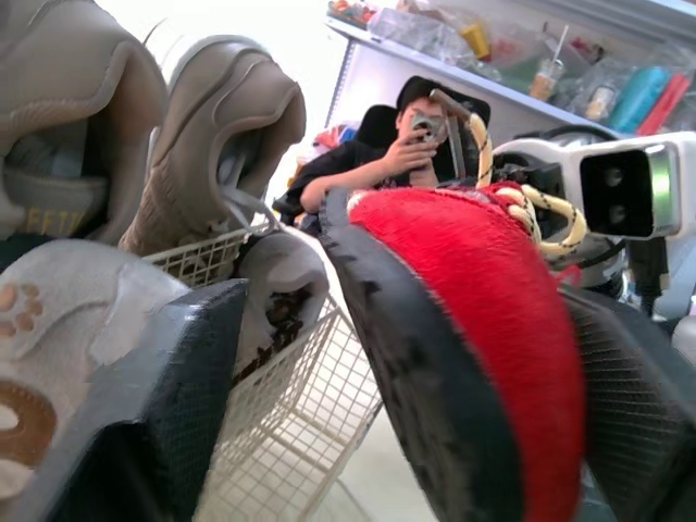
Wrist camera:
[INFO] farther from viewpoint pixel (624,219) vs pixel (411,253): pixel (624,219)
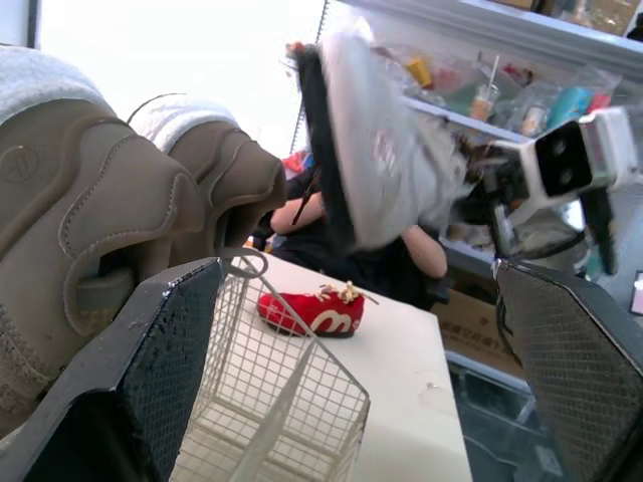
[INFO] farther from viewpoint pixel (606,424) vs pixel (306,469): pixel (306,469)
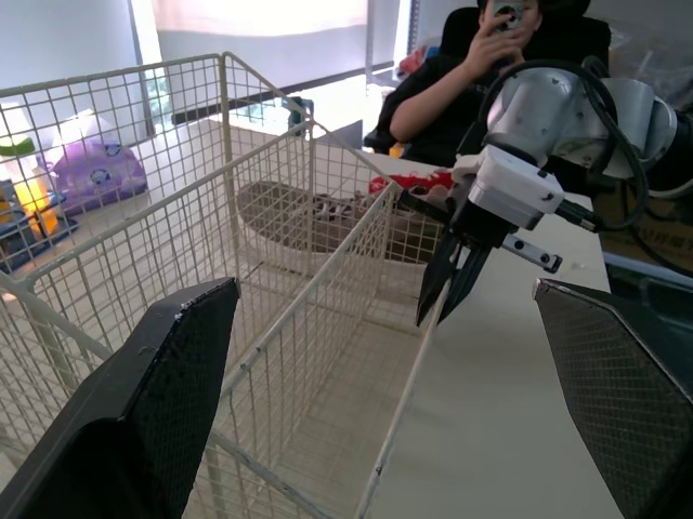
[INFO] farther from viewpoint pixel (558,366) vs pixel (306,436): pixel (306,436)
